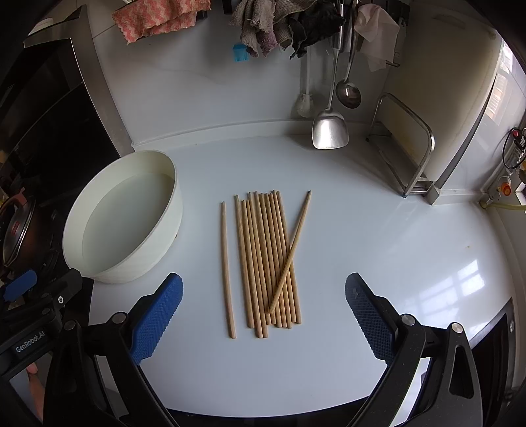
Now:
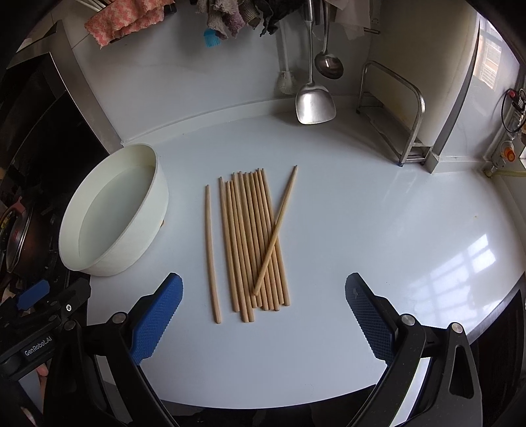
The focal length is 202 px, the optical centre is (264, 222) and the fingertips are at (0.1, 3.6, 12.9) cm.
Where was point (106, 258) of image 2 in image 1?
[118, 268]
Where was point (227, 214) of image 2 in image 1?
[243, 233]
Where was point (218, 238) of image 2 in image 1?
[234, 256]
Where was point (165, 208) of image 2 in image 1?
[179, 221]
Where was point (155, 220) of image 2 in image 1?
[169, 233]
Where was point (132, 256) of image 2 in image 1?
[143, 268]
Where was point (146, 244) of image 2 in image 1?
[158, 257]
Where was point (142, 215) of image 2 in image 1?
[159, 229]
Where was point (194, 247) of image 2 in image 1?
[209, 263]
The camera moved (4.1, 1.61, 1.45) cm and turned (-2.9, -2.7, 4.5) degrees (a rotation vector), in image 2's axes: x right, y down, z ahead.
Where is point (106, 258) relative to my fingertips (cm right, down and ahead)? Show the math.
Match in image 1: (118, 268)
Lens distortion: too large to triangulate
Depth ≈ 22.0 cm
Right of the camera ≈ -22.5 cm
Down from the camera ≈ 5.1 cm
From the fingertips = (right, down, depth) − fingertips = (-22.5, 5.1, 22.0) − (0.1, 3.6, 12.9) = (-22.6, 1.5, 9.1) cm
Between the fingers? no
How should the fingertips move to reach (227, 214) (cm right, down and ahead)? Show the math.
Match in image 1: (243, 233)
Lens distortion: small
Without the rotation = (243, 233) rotated by (2.9, 2.7, -4.5) degrees = (253, 224)
Parallax in x = 253 − 227 = 26 px
Pixels from centre = 253 − 264 = -11 px
Depth = (focal length × move right − pixels from centre × move ahead) ÷ parallax = (202 × 4.1 − (-11) × 1.45) ÷ 26 = (828.2 − (-15.95)) ÷ 26 = 844.15 ÷ 26 = 32.5 cm
Right of the camera ≈ -6.1 cm
Down from the camera ≈ -1.4 cm
From the fingertips = (right, down, depth) − fingertips = (-6.1, -1.4, 32.5) − (0.1, 3.6, 12.9) = (-6.2, -5.0, 19.6) cm
Between the fingers? no
